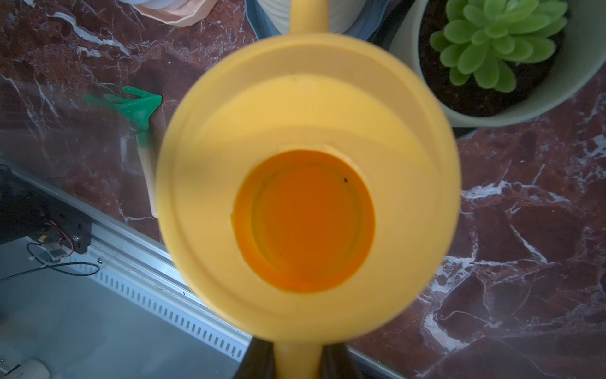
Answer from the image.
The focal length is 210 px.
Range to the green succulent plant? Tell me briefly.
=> Looks like 12.5 centimeters.
